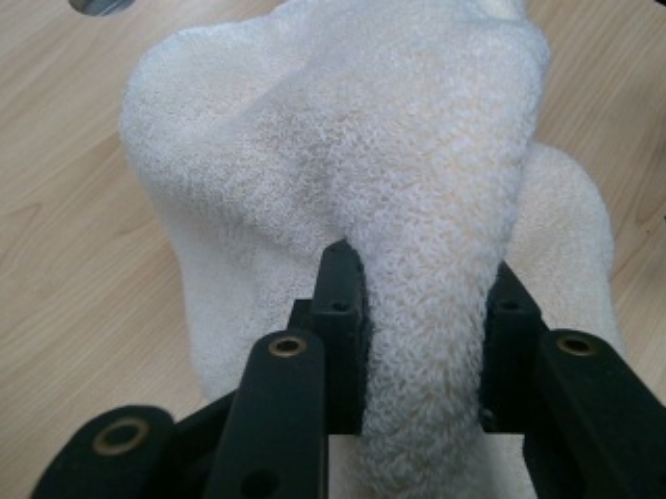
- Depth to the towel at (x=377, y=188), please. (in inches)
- approximately 3.5 in
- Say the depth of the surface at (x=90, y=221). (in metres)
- approximately 0.259 m
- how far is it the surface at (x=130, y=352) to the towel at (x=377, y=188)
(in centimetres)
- approximately 19.2 cm
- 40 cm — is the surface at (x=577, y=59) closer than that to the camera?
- yes
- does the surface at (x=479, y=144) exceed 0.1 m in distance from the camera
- no
